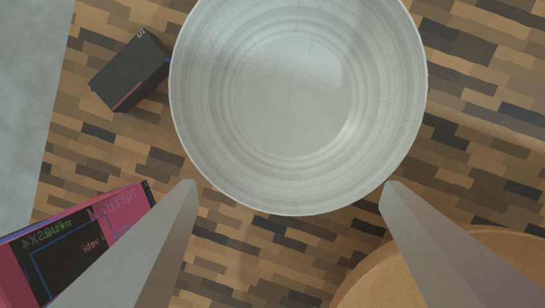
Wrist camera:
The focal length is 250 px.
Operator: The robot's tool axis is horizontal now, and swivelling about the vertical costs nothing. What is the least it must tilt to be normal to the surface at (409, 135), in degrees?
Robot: 8 deg.
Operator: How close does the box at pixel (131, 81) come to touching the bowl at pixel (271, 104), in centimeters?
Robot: 2.0 cm.
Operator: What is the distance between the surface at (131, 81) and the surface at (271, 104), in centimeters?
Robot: 9.7 cm.
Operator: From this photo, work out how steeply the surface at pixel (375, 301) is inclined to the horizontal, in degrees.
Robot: 0 deg.
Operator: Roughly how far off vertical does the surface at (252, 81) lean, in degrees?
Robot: 90 deg.
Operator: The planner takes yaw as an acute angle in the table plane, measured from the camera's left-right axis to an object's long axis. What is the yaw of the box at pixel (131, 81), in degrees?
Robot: 40 deg.
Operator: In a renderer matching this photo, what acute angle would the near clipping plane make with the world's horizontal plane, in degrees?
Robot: 9 deg.
